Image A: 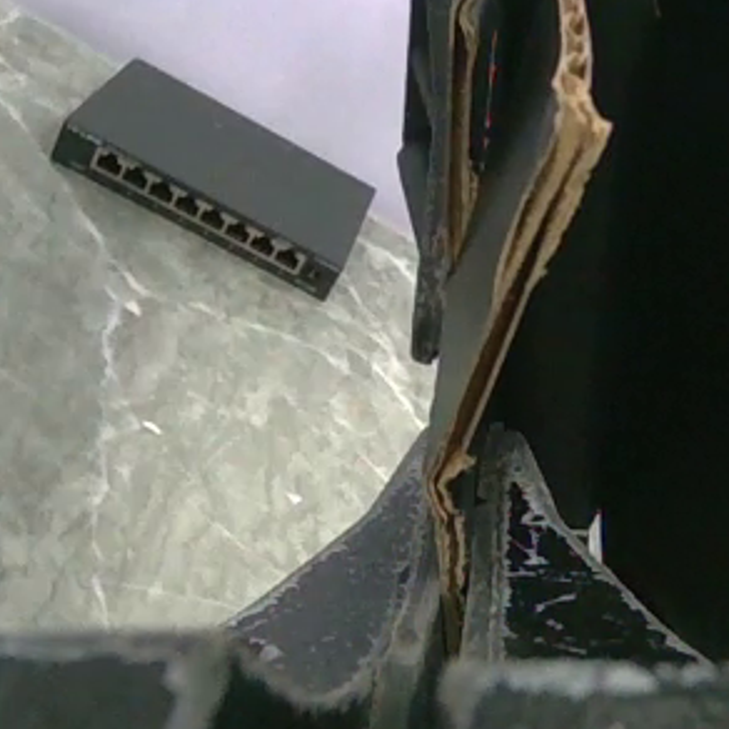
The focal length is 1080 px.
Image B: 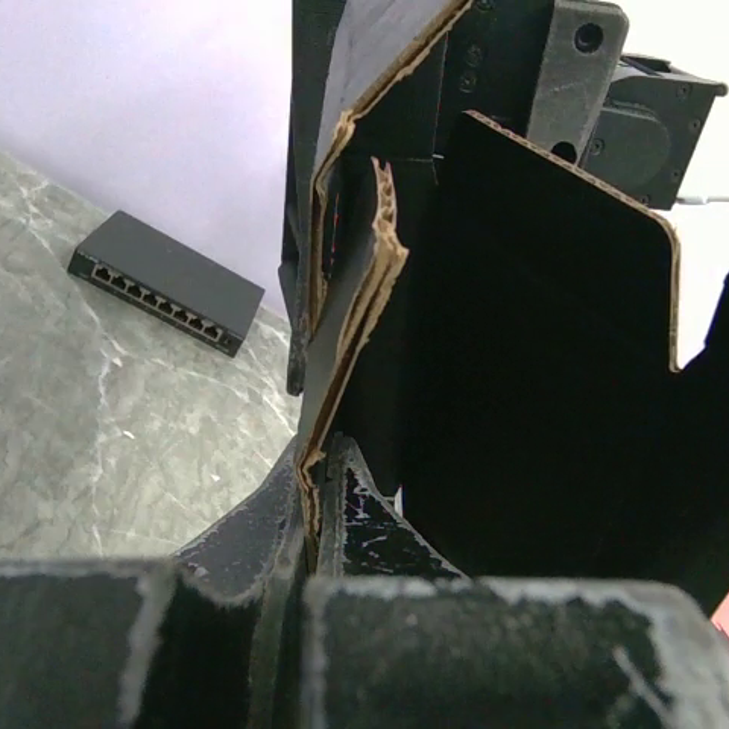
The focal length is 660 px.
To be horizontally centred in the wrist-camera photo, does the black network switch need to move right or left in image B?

right

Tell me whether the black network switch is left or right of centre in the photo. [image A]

left

